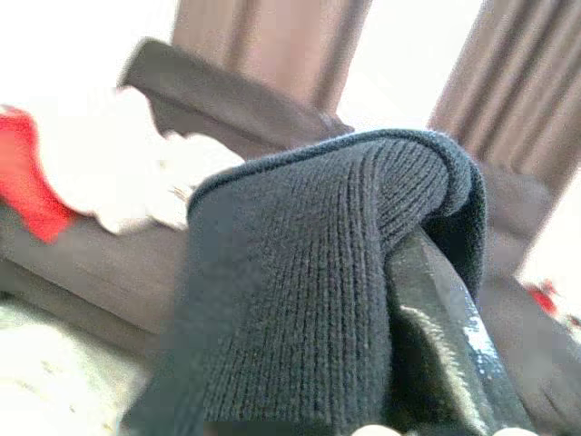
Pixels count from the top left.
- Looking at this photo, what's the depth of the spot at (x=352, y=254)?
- approx. 60 millimeters
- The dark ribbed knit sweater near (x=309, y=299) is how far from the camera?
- approx. 60 millimeters
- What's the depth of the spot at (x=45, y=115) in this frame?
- approx. 886 millimeters
